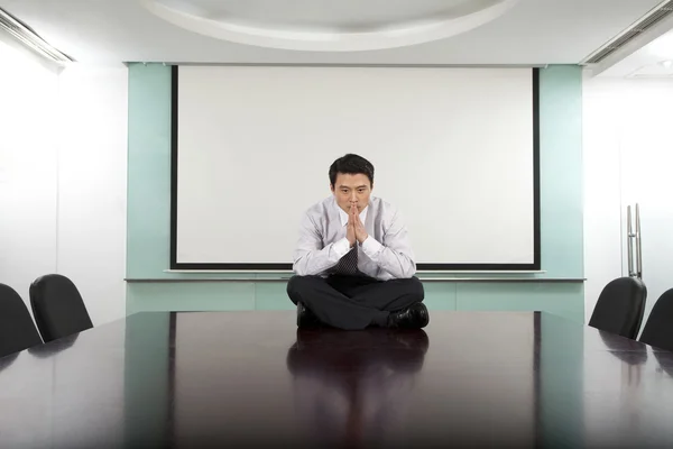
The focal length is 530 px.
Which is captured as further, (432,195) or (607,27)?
(432,195)

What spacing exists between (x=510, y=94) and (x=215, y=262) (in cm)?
312

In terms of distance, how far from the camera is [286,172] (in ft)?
16.0

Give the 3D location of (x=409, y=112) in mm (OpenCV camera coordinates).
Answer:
(679, -1032, 4906)

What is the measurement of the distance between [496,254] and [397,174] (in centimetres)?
117

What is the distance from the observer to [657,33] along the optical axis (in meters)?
3.97

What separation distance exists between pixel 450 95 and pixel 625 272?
2.33 metres

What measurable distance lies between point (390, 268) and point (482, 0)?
2515 millimetres

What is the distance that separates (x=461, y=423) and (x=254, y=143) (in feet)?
13.6

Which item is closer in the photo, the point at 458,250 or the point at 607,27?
the point at 607,27

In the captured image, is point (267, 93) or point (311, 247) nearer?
point (311, 247)

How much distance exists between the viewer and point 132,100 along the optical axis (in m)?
4.87

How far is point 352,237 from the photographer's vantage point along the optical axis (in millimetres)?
2682

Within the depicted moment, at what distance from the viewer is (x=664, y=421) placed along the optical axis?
992 mm

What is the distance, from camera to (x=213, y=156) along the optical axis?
4855mm

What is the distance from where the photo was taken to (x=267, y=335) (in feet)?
6.68

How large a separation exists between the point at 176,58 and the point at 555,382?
172 inches

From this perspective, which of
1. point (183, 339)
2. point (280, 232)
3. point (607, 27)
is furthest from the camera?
point (280, 232)

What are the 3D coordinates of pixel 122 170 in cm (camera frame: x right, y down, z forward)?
(-200, -51, 496)

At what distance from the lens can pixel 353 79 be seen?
489 centimetres

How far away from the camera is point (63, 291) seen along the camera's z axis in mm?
2529

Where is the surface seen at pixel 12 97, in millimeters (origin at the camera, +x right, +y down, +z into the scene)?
(-2689, -1058, 4410)

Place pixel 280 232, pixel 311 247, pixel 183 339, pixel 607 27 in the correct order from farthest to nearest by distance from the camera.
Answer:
pixel 280 232 > pixel 607 27 > pixel 311 247 > pixel 183 339
